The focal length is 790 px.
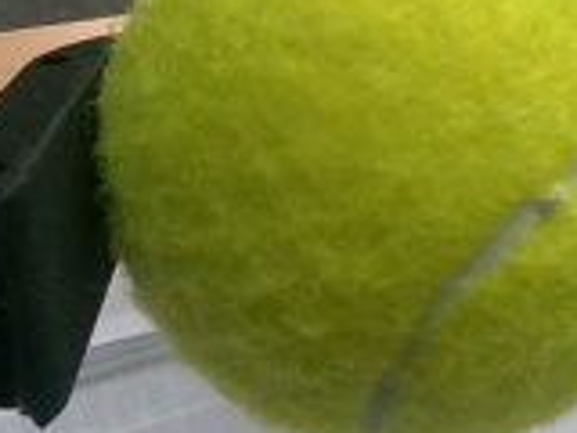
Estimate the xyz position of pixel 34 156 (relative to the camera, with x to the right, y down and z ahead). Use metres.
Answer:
(-0.024, -0.006, 0.077)

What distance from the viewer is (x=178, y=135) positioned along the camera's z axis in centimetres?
6.1

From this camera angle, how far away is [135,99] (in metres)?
0.07

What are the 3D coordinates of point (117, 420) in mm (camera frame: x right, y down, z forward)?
(-54, 65, 260)

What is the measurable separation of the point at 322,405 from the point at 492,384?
0.01 meters

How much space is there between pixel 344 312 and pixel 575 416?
23.6 centimetres

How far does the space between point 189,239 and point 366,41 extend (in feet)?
0.07

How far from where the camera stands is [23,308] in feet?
0.25

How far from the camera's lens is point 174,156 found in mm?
62

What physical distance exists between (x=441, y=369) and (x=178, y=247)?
23 mm

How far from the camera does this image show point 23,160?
2.99 inches

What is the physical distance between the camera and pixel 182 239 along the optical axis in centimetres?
6.3

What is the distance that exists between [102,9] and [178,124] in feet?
5.22

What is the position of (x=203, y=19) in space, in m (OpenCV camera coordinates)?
(-0.006, -0.015, 0.060)

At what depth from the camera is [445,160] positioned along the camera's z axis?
0.05 meters

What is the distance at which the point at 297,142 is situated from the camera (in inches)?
2.19

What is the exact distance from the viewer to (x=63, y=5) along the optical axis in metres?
1.56

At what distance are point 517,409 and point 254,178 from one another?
30mm
